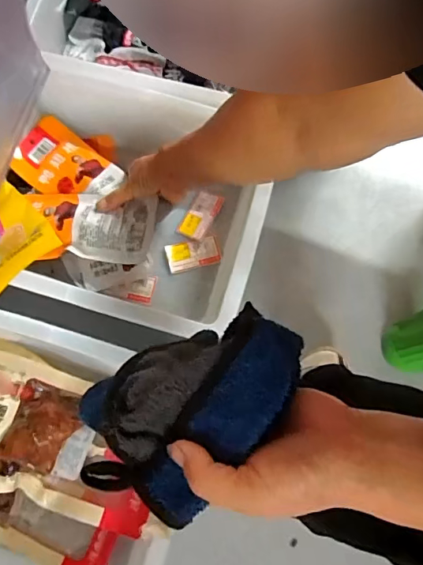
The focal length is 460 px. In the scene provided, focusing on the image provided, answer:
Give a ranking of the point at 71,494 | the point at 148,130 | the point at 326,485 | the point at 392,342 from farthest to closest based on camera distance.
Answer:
the point at 392,342 → the point at 148,130 → the point at 71,494 → the point at 326,485

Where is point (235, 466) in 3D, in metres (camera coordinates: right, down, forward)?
(0.012, 0.095, 0.252)

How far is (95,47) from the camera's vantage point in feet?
2.173

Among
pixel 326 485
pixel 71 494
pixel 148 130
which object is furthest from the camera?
pixel 148 130

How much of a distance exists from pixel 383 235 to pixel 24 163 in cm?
56.6

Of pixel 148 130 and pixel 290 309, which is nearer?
pixel 148 130

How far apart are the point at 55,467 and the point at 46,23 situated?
583 millimetres

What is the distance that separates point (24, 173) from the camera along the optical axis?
600 millimetres

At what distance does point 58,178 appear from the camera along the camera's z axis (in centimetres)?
59.7

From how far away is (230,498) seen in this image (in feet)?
0.795

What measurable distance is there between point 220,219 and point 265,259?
0.160 m

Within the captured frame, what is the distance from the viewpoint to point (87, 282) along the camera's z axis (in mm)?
575

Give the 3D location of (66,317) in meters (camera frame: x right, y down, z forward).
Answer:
(-0.160, 0.034, 0.503)

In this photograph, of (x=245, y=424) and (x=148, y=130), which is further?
(x=148, y=130)

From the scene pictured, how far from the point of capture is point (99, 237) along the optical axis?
21.72 inches

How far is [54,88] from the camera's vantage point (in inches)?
22.06

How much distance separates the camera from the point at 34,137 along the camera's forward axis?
24.06 inches

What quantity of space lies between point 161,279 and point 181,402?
1.174 ft

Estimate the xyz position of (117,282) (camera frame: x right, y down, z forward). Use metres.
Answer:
(-0.121, -0.005, 0.587)

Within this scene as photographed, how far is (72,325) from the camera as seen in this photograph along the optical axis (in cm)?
50.2

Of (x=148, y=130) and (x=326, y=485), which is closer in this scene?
(x=326, y=485)

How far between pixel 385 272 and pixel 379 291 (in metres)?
0.033

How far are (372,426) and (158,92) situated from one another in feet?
1.496
